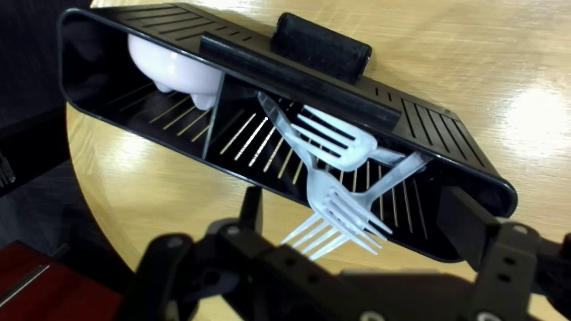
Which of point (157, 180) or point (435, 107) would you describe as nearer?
point (435, 107)

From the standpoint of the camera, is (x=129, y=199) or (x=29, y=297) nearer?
(x=129, y=199)

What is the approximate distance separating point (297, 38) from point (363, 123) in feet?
0.369

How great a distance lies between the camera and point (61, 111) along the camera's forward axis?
590 millimetres

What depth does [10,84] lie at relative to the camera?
40.37 inches

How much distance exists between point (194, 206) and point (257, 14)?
8.00 inches

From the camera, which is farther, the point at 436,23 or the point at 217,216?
the point at 217,216

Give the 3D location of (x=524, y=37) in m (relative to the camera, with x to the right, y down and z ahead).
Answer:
(0.163, -0.086, 0.226)

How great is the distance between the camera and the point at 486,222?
125mm

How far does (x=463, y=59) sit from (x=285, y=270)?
0.224 metres

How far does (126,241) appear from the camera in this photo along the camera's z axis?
39.2 cm

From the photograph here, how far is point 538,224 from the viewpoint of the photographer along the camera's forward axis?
0.282 m

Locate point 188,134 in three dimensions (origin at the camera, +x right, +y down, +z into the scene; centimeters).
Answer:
(-6.2, -1.7, 20.3)

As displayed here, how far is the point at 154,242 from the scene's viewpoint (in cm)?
10.7

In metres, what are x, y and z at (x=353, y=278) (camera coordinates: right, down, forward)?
(0.018, 0.032, 0.091)

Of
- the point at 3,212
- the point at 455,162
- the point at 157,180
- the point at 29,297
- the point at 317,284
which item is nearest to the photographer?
the point at 317,284

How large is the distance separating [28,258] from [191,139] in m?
1.296

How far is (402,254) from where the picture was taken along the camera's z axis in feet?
1.058

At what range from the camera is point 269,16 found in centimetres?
25.1

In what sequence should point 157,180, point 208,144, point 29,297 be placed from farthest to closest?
point 29,297, point 157,180, point 208,144

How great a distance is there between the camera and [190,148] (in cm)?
19.1

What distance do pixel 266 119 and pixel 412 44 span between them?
121mm

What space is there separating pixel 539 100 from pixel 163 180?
0.337m
